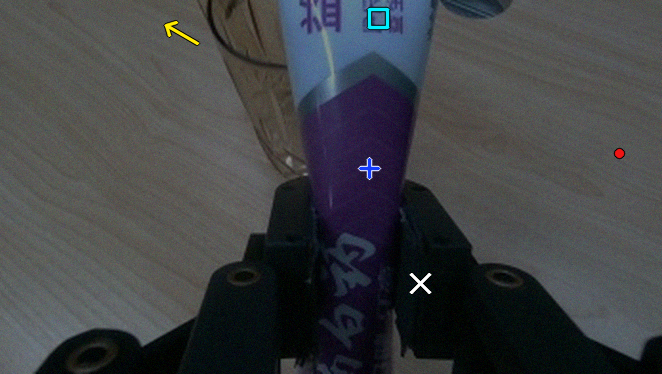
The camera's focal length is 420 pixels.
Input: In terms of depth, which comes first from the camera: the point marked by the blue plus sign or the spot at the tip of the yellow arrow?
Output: The point marked by the blue plus sign.
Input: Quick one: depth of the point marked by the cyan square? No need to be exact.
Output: 3 inches.
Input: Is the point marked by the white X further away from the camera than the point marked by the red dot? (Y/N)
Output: N.
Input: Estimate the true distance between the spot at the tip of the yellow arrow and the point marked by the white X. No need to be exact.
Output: 12 inches.
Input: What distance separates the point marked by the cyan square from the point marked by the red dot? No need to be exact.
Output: 9 inches.
